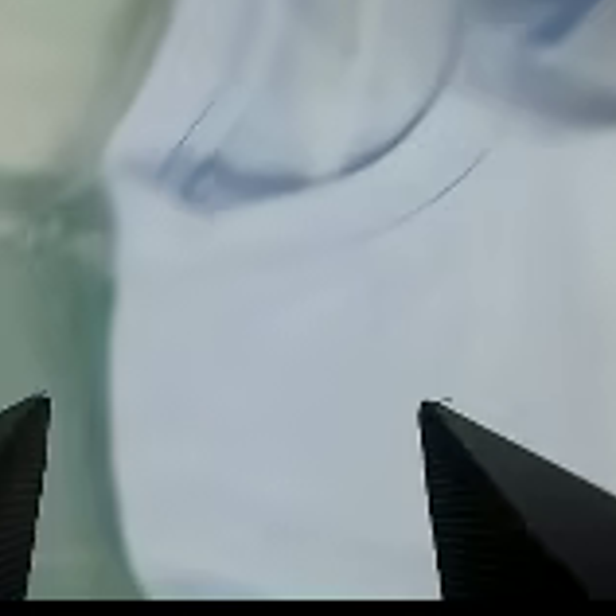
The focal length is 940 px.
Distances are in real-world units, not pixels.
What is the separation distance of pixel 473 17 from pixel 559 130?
53 mm

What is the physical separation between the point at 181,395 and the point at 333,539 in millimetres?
87

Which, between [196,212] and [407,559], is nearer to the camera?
[196,212]

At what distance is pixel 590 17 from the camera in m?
0.32

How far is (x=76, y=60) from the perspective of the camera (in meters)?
0.26

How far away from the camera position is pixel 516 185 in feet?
1.07

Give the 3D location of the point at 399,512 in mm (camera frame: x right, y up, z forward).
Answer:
(34, -75, 349)

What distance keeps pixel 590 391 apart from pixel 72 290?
0.679 ft

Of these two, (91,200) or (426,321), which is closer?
(91,200)

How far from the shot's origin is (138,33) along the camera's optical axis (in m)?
0.26

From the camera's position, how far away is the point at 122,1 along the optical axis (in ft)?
0.85

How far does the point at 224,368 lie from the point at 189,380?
1.2cm

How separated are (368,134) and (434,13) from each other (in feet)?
0.14

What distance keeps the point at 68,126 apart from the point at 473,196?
5.42 inches

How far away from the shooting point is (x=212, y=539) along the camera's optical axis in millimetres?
319

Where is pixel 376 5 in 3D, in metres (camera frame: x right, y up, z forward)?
(0.021, 0.093, 0.288)

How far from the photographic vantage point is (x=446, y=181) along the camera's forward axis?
31.3 cm

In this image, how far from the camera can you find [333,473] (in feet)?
1.08

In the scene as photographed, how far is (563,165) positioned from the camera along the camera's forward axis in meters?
0.33

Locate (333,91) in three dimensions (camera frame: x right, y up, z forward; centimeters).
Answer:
(0.8, 6.7, 28.8)
